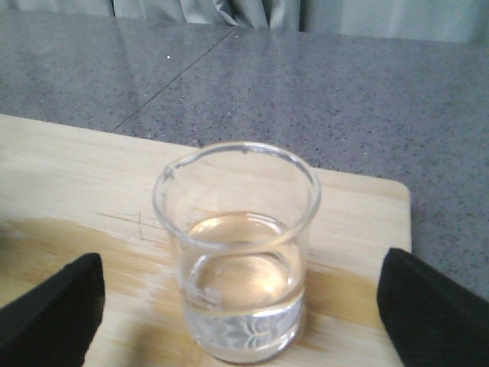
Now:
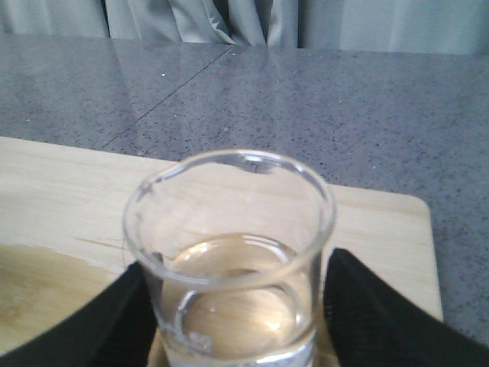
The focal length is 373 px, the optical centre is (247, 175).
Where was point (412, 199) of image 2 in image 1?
[396, 184]
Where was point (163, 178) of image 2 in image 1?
[181, 165]
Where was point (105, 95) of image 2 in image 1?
[113, 77]
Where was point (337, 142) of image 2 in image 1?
[332, 129]
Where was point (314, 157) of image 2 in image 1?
[310, 142]
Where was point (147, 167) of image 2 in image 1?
[157, 149]
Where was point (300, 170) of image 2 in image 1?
[294, 160]
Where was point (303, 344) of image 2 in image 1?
[293, 302]
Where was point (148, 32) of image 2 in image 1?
[152, 11]
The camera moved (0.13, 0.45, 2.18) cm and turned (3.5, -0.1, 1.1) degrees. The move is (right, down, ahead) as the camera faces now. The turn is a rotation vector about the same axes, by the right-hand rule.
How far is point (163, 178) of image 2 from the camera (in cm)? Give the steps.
In image 1: (181, 165)
Lens distortion: small
Corrected for the turn = (181, 165) rotated by (-3.5, 0.1, -1.1) degrees = (182, 189)
Shift in x = 182 − 163 = 19 px
Pixels from centre = 182 − 247 = -65 px
Depth = (focal length × move right − pixels from centre × move ahead) / shift = (373 × 0.13 − (-65) × 2.18) / 19 = (48.49 − (-141.7)) / 19 = 190.19 / 19 = 10.0 cm
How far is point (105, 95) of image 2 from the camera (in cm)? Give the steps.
In image 1: (113, 77)
Lens distortion: small
Corrected for the turn = (113, 77) rotated by (-3.5, 0.1, -1.1) degrees = (114, 104)
Shift in x = 114 − 105 = 9 px, too small to triangulate
Estimated depth ≈ 37.3 cm
